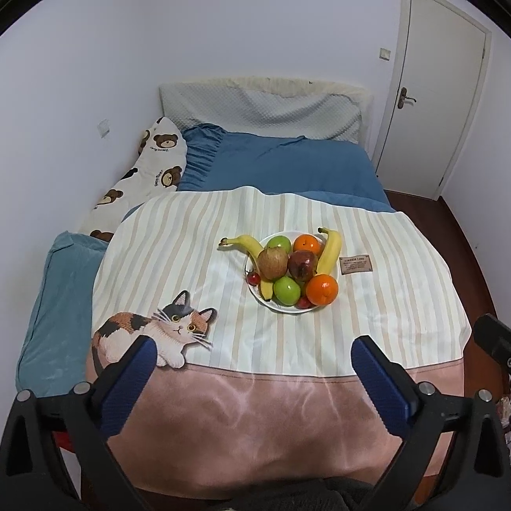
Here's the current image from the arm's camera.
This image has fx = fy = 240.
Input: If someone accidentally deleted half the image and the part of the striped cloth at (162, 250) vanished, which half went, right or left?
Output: left
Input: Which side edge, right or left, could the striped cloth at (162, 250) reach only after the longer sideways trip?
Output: right
